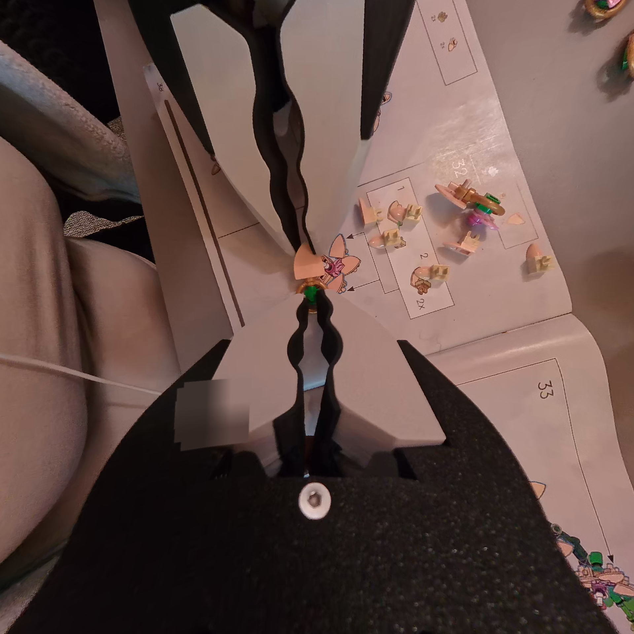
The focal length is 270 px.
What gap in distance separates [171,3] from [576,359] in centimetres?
22.2

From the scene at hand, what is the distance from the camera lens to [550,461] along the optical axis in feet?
0.457

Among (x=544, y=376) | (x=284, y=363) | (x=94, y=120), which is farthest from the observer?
(x=94, y=120)

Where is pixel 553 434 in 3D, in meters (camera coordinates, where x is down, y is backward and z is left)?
(0.061, -0.139, -0.123)

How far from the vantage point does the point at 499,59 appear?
0.468ft

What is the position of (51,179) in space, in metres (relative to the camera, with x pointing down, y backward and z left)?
(-0.120, -0.232, 0.232)

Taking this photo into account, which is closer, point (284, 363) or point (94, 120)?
point (284, 363)

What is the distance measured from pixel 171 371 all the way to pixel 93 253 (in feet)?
0.393

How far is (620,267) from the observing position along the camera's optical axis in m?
0.137

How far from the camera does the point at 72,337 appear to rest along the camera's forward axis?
0.150 meters

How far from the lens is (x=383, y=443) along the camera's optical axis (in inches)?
2.50

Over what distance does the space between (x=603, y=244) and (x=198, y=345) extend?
0.740 ft

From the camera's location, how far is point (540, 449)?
0.140 m

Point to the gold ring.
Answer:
[310, 290]

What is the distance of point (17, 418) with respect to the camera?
117 mm

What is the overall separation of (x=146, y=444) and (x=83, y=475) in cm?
17.6

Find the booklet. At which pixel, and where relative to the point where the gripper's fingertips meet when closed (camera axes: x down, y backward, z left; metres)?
(480,137), offset (-0.086, 0.000, -0.090)

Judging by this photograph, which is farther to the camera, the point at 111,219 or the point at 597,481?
the point at 111,219

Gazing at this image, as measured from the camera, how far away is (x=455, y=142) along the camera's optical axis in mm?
145
